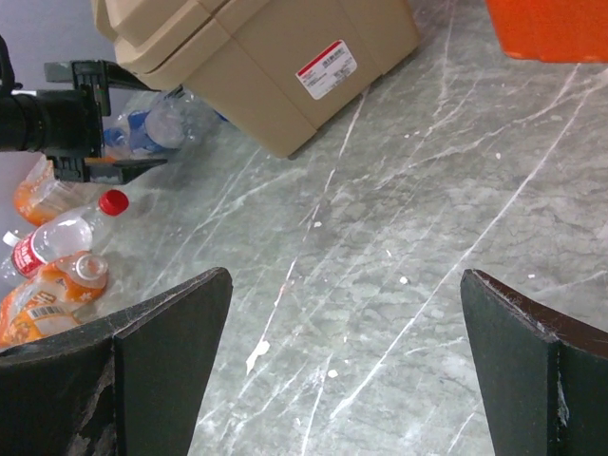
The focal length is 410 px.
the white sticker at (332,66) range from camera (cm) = 40
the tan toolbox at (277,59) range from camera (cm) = 36
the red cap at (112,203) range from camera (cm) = 53
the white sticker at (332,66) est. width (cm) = 4
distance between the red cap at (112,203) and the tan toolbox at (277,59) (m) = 0.32
